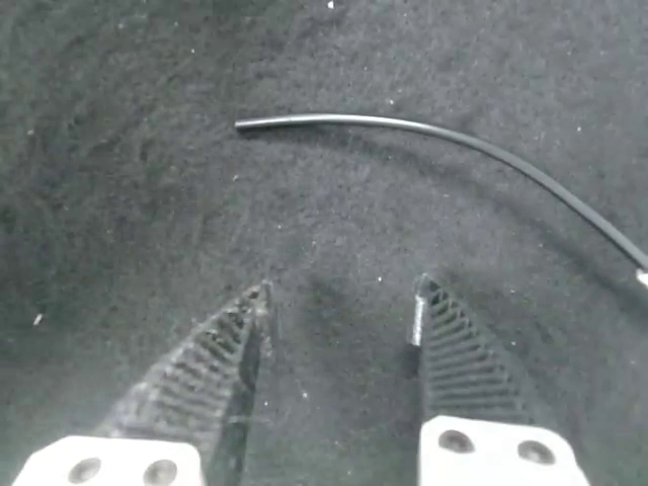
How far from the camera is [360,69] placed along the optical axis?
137mm

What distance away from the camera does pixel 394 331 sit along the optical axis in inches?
5.52

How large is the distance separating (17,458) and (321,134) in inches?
5.23

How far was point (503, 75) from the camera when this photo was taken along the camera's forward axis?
13.9 cm

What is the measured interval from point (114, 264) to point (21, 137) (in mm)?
46

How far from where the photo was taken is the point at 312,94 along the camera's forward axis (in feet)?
0.45

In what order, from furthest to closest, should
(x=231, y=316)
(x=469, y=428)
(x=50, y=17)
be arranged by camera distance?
(x=50, y=17) → (x=231, y=316) → (x=469, y=428)

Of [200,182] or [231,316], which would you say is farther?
[200,182]

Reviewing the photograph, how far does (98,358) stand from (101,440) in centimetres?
6.8

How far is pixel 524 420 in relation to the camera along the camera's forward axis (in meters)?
0.08

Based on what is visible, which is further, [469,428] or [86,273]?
[86,273]

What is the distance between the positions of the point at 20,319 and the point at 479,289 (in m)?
0.14

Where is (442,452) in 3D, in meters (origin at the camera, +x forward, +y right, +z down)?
(0.074, 0.020, 0.034)

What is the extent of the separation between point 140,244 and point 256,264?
0.04m

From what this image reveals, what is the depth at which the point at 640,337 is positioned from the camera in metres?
0.14

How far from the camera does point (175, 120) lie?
136 millimetres

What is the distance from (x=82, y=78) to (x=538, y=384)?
0.16 meters

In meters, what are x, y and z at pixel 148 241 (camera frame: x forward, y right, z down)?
(0.137, -0.050, 0.002)

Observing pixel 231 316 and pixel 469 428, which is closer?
pixel 469 428

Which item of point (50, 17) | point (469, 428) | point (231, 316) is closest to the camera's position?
point (469, 428)

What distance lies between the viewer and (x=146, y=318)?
13.7cm

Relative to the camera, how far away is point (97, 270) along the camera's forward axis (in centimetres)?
13.6

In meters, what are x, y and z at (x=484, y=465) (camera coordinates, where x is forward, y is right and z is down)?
(0.071, 0.026, 0.035)
